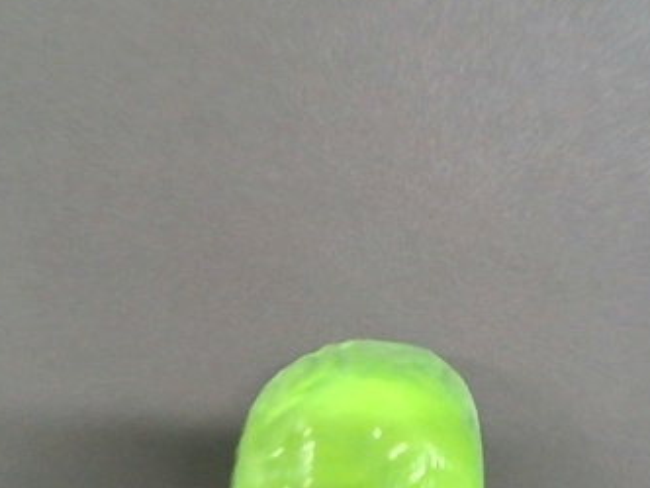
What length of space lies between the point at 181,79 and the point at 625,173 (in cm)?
13.9

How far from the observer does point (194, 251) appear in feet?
0.78

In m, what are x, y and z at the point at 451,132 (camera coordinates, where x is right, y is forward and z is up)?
(0.038, 0.233, 0.034)

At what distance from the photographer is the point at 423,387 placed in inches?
6.66

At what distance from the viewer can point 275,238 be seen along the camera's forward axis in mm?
237

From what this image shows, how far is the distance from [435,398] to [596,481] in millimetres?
90

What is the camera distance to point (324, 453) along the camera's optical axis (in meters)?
0.16

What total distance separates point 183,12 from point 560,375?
16.1 centimetres

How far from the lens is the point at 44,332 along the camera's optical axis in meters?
0.24

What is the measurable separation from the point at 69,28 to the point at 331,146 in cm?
9.1

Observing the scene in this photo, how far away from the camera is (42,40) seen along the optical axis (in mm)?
245

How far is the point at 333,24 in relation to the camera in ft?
0.78

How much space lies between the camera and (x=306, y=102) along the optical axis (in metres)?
0.24

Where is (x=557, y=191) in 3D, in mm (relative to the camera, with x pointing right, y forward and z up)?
(70, 230, 16)

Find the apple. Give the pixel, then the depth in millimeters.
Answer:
(355, 485), 154 millimeters
